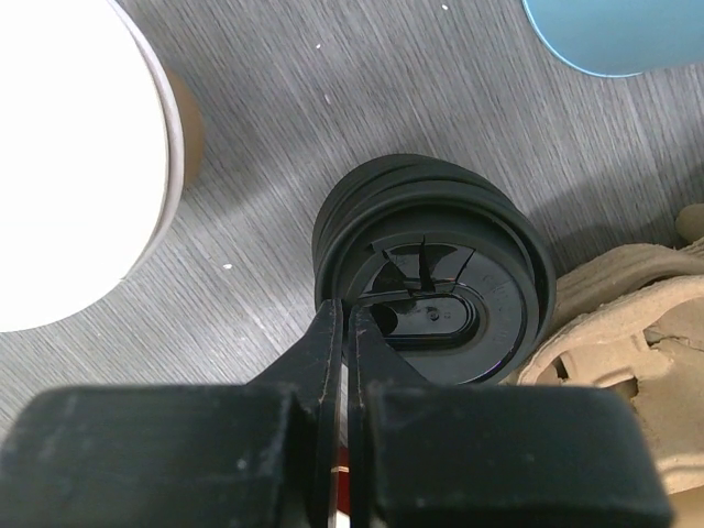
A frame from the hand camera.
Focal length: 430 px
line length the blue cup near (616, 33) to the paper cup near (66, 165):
18.5 cm
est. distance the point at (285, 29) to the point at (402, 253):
11.3 cm
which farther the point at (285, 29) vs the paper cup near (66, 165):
the point at (285, 29)
